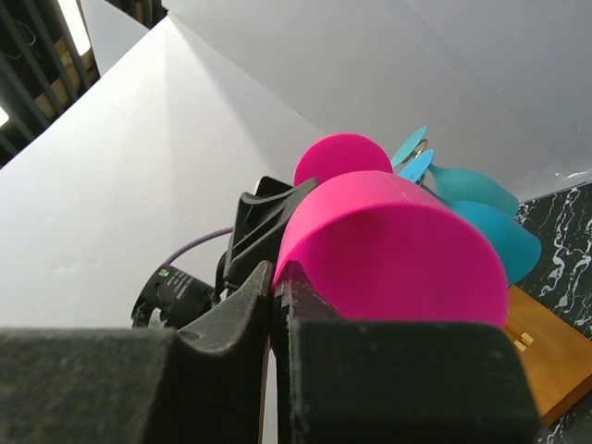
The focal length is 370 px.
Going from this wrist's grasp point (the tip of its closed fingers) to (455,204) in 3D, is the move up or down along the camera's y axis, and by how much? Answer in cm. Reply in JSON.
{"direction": "up", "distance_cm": 4.0}

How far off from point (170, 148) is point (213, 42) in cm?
32.6

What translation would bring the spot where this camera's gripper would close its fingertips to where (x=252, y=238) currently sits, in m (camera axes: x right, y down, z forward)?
(-0.022, -0.008, 0.099)

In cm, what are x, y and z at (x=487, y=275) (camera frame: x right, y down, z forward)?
(7.5, 2.0, 14.2)

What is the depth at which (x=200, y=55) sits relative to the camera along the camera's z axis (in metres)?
0.951

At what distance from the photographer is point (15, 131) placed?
236.9cm

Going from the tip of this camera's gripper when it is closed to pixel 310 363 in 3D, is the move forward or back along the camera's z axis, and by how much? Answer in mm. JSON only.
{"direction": "back", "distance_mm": 115}

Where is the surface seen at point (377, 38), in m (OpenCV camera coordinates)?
(0.157, -0.361, 0.698)

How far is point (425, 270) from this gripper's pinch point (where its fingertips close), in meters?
0.068

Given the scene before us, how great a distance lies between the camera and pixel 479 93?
0.674 m

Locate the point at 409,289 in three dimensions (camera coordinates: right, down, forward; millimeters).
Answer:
(52, 30, 169)

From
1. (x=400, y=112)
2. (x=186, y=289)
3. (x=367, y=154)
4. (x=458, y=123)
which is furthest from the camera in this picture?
(x=400, y=112)

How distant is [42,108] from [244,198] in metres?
2.953

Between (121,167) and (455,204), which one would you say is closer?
(455,204)

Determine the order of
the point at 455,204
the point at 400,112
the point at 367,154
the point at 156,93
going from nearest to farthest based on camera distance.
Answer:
the point at 367,154
the point at 455,204
the point at 400,112
the point at 156,93

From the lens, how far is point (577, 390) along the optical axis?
1.441 ft

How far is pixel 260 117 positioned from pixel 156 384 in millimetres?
978

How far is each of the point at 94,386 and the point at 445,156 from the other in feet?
2.970

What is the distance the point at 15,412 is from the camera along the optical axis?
0.029 meters

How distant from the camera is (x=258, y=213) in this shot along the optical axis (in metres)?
0.268

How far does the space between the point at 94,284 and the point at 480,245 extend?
0.818 metres

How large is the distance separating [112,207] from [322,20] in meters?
0.604

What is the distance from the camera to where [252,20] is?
2.736 feet

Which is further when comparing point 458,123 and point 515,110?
point 458,123

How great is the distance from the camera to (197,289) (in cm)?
31.6

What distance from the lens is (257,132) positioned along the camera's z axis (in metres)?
0.951

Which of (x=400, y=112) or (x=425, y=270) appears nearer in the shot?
(x=425, y=270)
